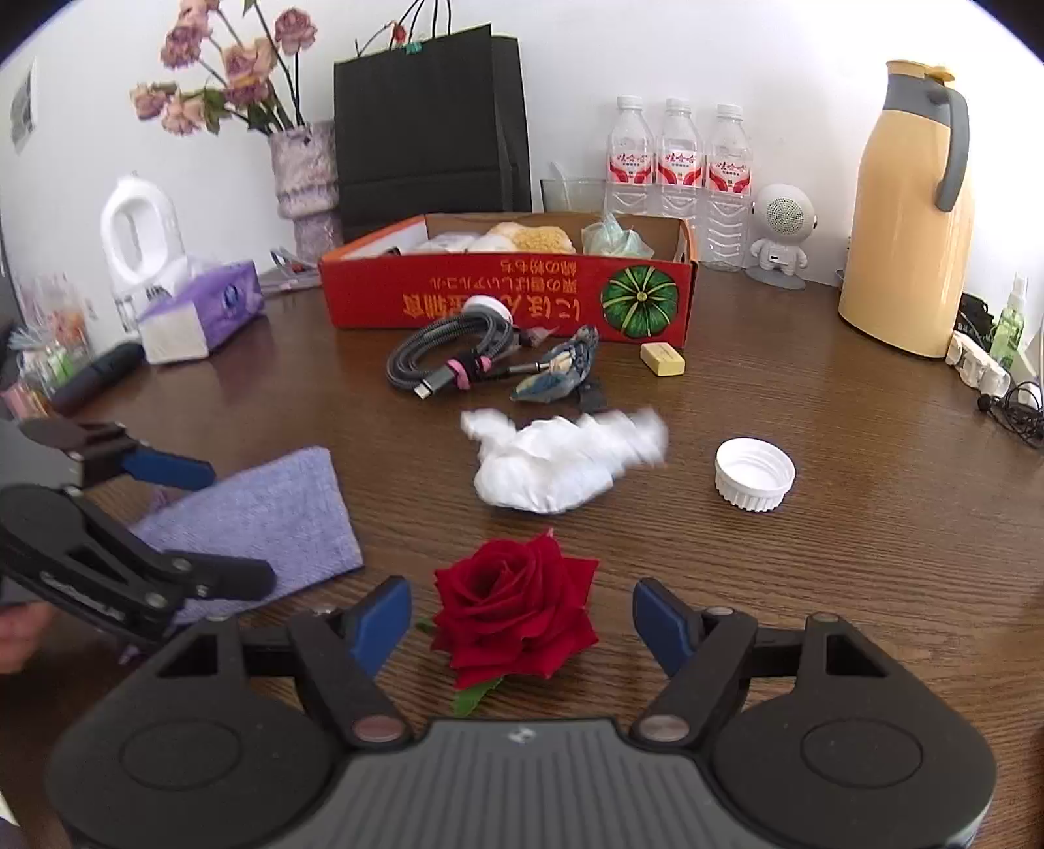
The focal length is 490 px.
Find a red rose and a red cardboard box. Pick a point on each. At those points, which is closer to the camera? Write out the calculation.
Red rose: at (516, 608), depth ≈ 12.8 cm
Red cardboard box: at (457, 301), depth ≈ 37.8 cm
Depths: 12.8 < 37.8
Answer: red rose
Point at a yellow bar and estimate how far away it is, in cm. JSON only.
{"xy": [663, 360], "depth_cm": 31.6}
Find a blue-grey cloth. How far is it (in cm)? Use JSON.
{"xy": [275, 516], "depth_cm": 22.1}
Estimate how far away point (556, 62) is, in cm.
47.7
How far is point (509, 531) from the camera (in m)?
0.22
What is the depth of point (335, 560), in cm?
20.0
